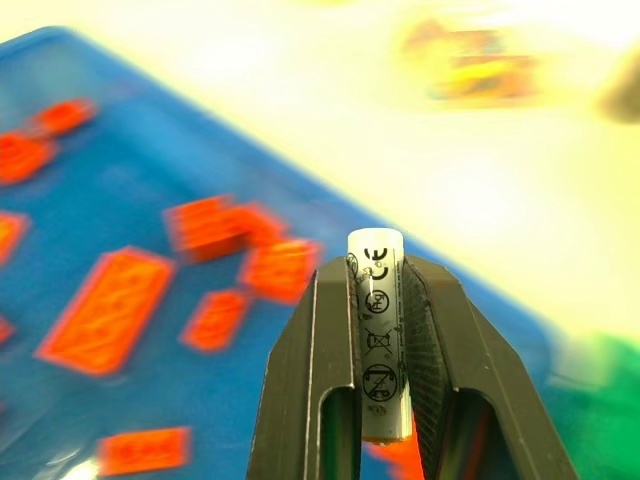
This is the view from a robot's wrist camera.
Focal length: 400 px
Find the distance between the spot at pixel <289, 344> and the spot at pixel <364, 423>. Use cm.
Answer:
3.3
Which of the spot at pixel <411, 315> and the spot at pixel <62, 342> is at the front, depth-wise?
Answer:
spot at pixel <411, 315>
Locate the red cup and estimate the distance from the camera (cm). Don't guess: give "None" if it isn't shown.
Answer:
None
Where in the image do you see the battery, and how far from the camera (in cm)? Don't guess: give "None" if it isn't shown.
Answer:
<379, 335>, 8.8 cm
